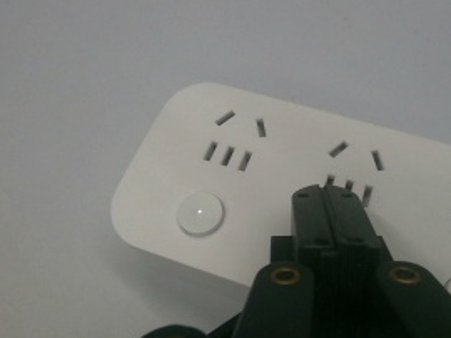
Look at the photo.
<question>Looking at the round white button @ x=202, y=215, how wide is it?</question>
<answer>1.4 cm</answer>
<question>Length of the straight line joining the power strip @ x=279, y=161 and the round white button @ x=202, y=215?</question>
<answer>3.1 cm</answer>
